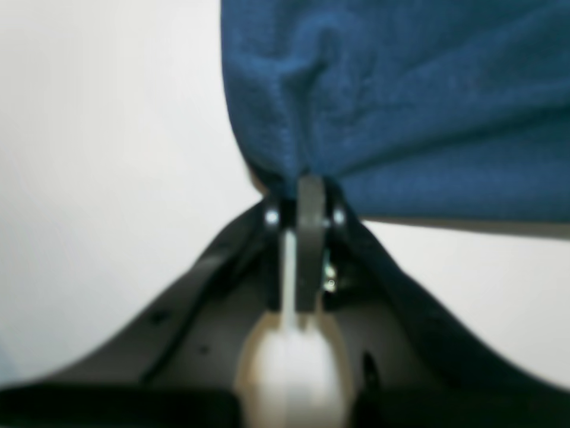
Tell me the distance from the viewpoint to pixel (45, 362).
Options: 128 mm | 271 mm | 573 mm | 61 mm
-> 128 mm
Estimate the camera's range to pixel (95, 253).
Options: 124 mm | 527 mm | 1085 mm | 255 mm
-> 124 mm
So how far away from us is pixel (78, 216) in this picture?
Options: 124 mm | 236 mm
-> 124 mm
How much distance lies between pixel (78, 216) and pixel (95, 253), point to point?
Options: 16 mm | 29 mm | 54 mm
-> 16 mm
